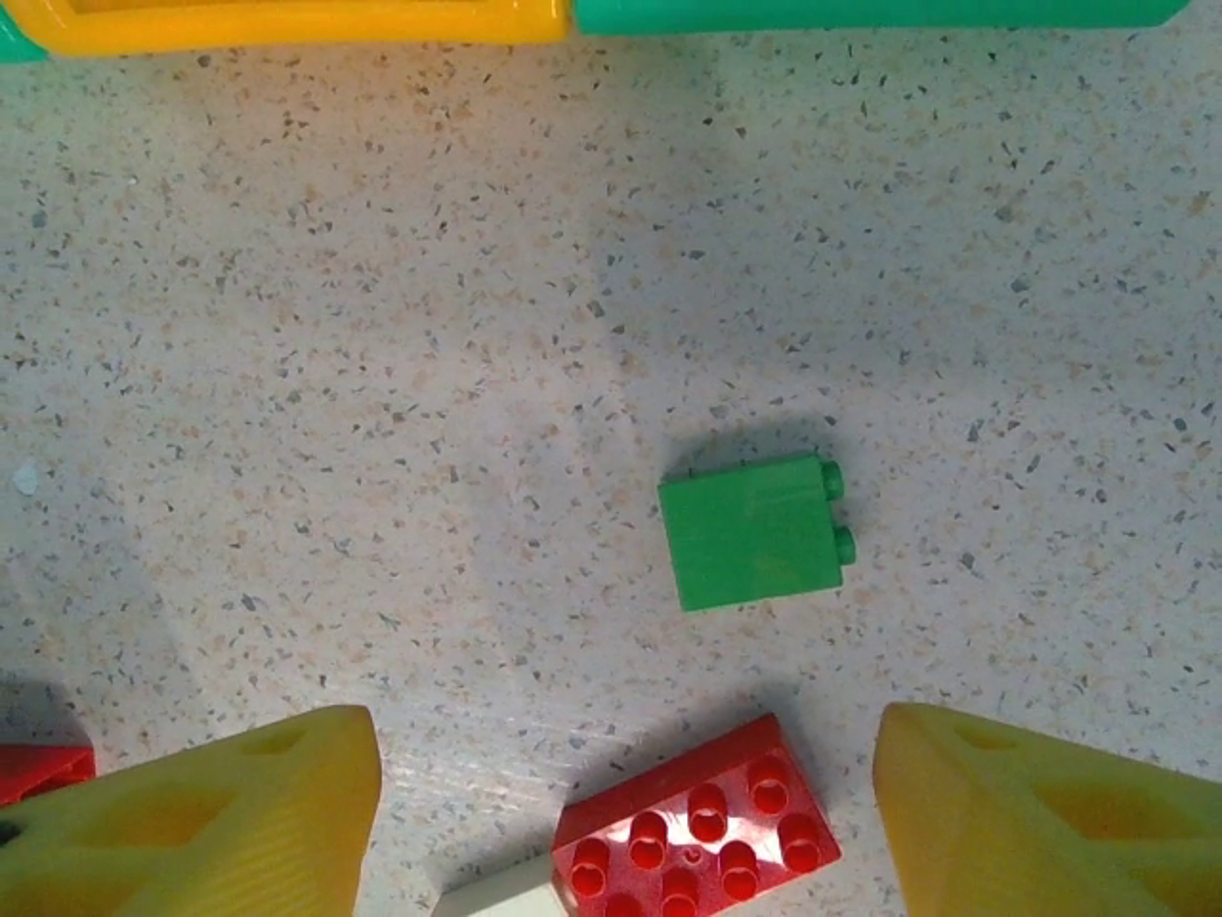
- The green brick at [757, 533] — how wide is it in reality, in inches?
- 1.5 inches
